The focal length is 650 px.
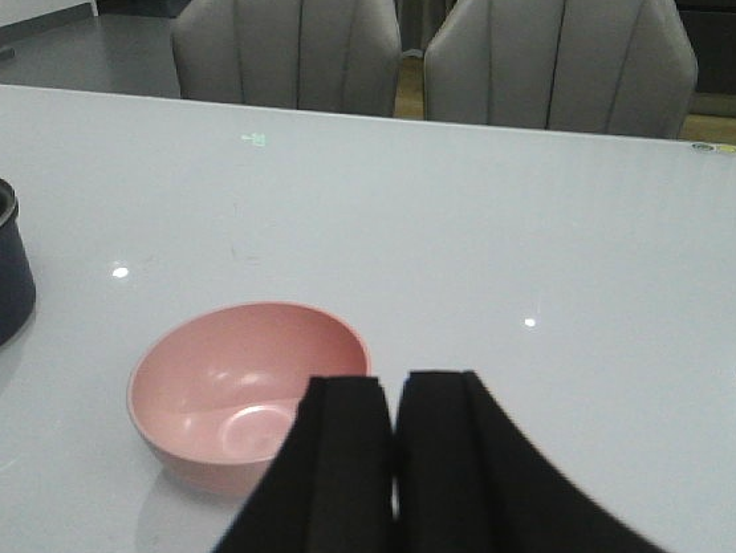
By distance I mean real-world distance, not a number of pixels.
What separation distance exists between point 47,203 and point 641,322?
577mm

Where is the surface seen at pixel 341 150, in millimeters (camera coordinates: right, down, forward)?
(-32, -154, 790)

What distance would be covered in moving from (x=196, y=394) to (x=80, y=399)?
0.089m

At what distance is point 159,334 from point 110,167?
333 millimetres

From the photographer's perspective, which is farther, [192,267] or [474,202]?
[474,202]

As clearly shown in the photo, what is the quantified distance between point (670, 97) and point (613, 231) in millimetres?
573

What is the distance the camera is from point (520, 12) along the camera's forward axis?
1.174 meters

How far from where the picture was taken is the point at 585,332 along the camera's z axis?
1.621 ft

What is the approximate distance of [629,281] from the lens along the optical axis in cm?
55.1

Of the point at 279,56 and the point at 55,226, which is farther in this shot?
the point at 279,56

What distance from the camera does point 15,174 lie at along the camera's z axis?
2.419 ft

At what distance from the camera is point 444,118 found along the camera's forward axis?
1.201 metres

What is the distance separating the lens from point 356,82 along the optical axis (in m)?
1.272

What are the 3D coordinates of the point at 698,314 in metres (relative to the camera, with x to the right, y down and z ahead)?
(0.258, 0.030, 0.511)

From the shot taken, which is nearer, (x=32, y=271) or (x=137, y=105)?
(x=32, y=271)

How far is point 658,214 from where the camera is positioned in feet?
2.128

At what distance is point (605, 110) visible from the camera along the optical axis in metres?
1.171

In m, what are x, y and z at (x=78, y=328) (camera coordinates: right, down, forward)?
(-0.218, 0.039, 0.503)

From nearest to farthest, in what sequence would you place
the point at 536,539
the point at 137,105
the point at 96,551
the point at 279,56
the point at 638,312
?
the point at 536,539 < the point at 96,551 < the point at 638,312 < the point at 137,105 < the point at 279,56

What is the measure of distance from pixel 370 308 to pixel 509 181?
0.281 metres

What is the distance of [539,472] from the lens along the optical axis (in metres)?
0.084

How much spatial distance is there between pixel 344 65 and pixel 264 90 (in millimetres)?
190

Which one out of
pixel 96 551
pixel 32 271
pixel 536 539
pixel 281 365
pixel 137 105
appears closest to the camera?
pixel 536 539
